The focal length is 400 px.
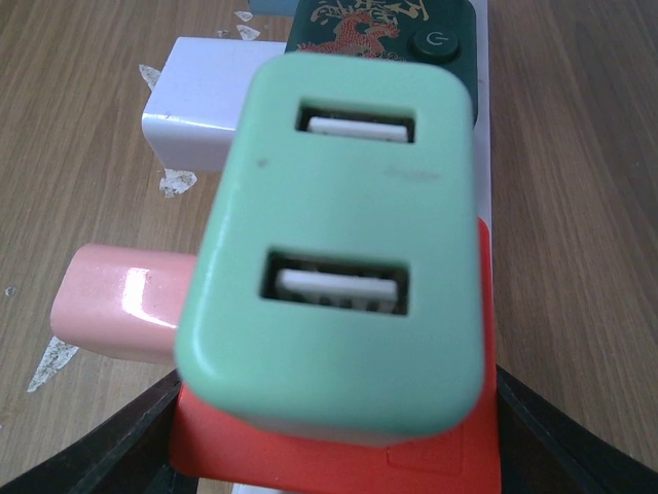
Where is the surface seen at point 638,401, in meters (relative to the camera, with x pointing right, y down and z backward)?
(0.122, 0.061, -0.158)

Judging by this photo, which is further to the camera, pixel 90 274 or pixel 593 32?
pixel 593 32

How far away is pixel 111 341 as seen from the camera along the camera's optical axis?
99mm

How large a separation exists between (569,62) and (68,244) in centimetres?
29.3

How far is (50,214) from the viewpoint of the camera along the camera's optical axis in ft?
0.636

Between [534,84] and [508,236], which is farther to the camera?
[534,84]

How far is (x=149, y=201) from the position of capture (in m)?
0.197

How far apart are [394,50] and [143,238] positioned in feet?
0.457

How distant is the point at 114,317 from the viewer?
9.7 centimetres

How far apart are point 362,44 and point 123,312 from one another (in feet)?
0.319

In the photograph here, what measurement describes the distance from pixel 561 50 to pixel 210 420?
281mm

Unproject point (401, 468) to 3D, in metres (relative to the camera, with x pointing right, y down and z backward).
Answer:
(0.012, 0.037, -0.068)

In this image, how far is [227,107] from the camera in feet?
0.447

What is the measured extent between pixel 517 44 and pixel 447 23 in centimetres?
15.9

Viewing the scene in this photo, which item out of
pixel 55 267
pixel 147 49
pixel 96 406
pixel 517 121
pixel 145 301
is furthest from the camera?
pixel 147 49

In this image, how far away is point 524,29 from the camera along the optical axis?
251 millimetres

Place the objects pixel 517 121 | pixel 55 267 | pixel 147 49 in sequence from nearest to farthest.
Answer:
pixel 55 267 < pixel 517 121 < pixel 147 49

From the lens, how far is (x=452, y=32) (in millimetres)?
116

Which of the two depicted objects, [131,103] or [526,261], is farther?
[131,103]

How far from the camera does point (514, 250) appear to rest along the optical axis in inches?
7.32

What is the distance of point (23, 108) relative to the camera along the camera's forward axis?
22.3cm

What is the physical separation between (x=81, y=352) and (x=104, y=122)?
0.412ft

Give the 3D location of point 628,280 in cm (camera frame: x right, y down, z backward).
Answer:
(13.5, 1.4, -18.0)
